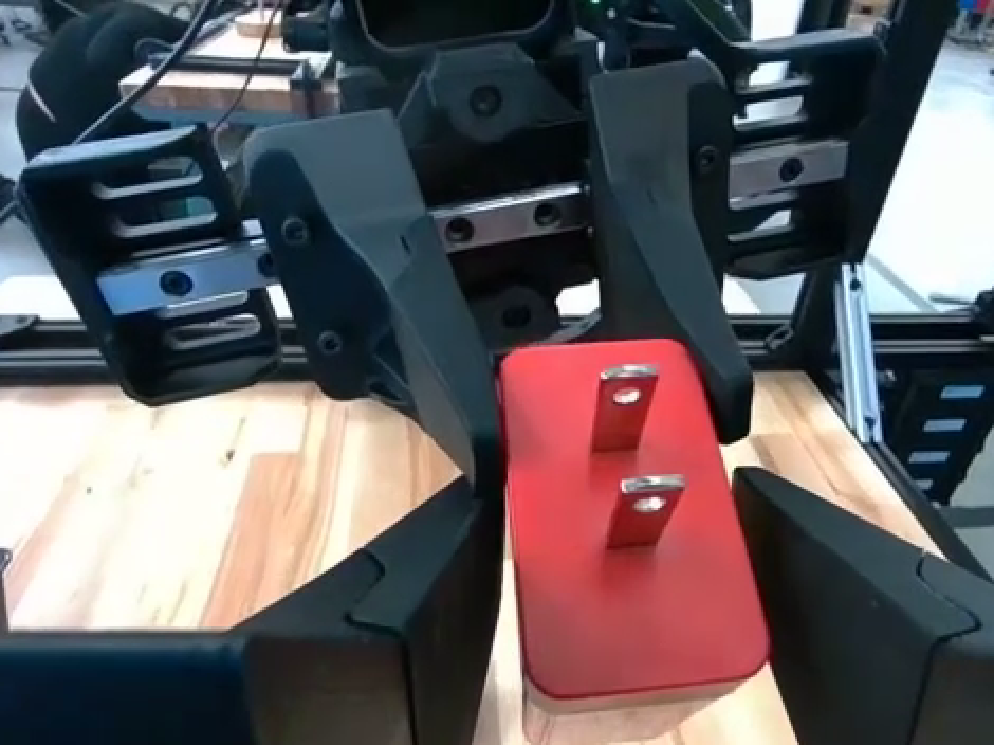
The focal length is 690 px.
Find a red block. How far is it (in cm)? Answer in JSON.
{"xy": [646, 636], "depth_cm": 8.3}
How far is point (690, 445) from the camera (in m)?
0.097
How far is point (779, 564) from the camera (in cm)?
8.8
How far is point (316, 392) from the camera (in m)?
0.595
